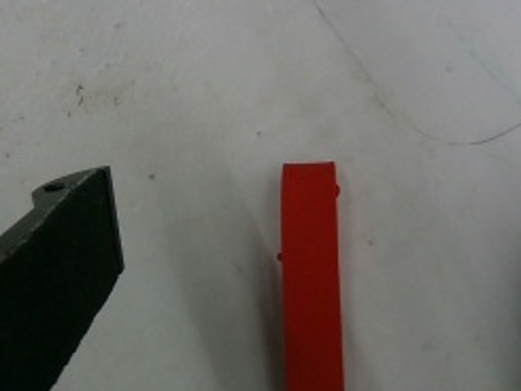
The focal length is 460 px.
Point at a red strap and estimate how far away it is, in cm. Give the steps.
Location: (313, 338)
Opposite edges: (284, 293), (339, 291)
Span in pixels = sqrt((339 - 284)**2 + (293 - 291)**2) = 55 px
Actual span ~ 1.5 cm
Distance from the camera = focal length * actual span / span in pixels = 460 * 1.5 / 55 = 12.5 cm
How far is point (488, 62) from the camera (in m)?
0.161
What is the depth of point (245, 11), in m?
0.168
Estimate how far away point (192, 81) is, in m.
0.162
